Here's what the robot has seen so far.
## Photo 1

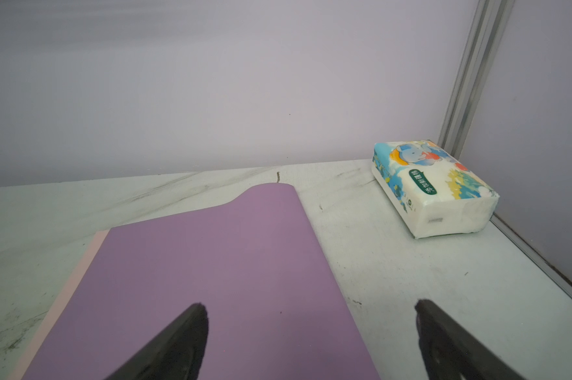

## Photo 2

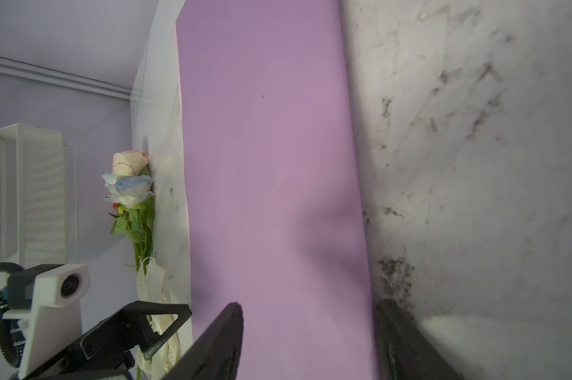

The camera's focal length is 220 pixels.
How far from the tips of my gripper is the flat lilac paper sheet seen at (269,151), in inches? About 3.5 in from the flat lilac paper sheet seen at (269,151).
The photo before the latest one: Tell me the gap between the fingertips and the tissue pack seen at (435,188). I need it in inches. Close to 8.0 in.
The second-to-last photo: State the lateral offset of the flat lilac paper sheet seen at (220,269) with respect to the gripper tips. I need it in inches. Close to 3.6 in left.
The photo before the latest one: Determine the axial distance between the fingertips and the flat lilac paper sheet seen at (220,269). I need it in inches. Something like 4.4 in.
